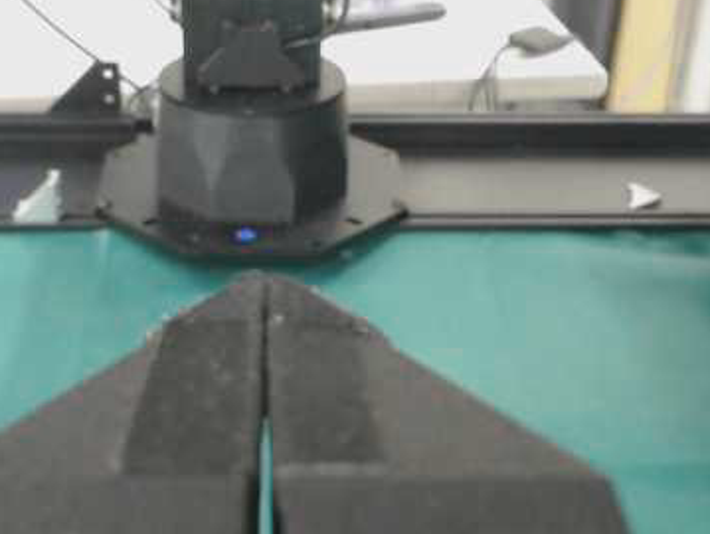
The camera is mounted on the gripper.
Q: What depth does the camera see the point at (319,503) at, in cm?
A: 9.8 cm
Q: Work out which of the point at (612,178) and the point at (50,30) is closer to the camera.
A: the point at (612,178)
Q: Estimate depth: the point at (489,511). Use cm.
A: 9.0 cm
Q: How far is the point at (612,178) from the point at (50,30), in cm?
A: 56.2 cm
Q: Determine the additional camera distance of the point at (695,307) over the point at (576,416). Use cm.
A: 10.8 cm
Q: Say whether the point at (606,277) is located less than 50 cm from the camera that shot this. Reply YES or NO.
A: NO
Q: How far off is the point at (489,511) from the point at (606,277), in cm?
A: 73.5 cm
